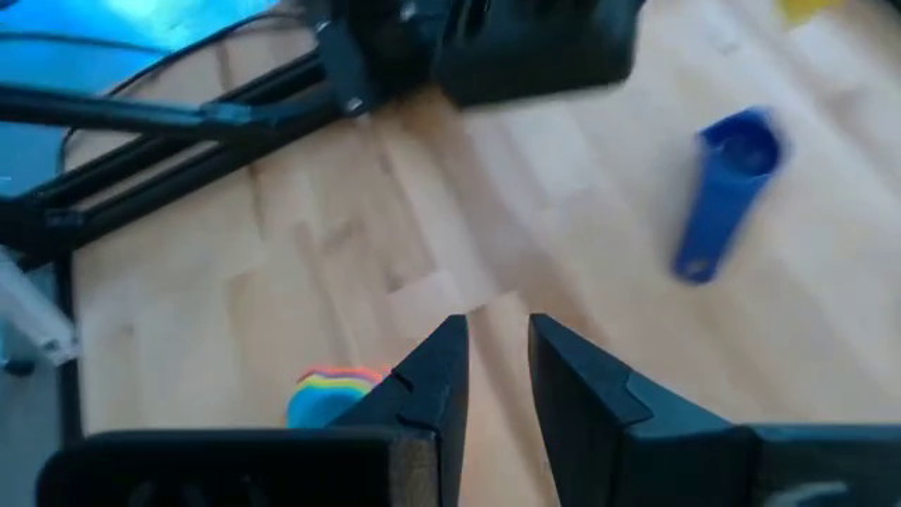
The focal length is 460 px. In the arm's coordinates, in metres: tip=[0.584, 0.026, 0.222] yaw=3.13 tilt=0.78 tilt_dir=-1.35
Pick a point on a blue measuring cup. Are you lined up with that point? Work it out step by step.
Blue measuring cup: at (722, 189)
Spot straight below the gripper: (546, 407)
Gap right in the picture: about 0.131 m
Gap up in the picture: about 0.140 m
Picture right, in the arm's axes = (cos(yaw), sin(yaw)) = (cos(3.13), sin(3.13)) = (-1.000, 0.012)
Picture up, in the arm's axes = (-sin(yaw), cos(yaw)) = (-0.012, -1.000)
Move = gap right * picture right + gap up * picture up = 0.131 * (-1.000, 0.012) + 0.140 * (-0.012, -1.000) = (-0.133, -0.138) m
New position = tip + move = (0.584, 0.026) + (-0.133, -0.138) = (0.451, -0.112) m
Length of the move = sqrt((-0.133)^2 + (-0.138)^2) = 0.192 m
Lined up (within 0.02 m)? 0.192 >= 0.02, so no
